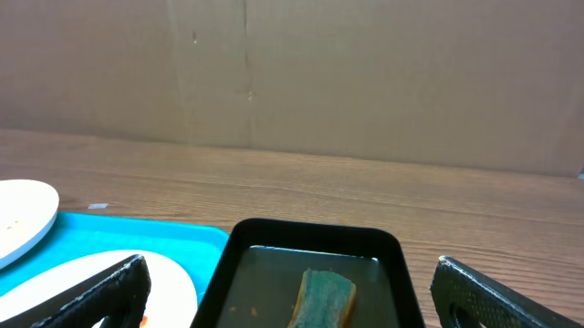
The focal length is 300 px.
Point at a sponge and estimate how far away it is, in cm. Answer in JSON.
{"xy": [325, 302], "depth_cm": 26.7}
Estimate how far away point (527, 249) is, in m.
0.380
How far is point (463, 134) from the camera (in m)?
0.571
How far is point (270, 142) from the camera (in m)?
0.640
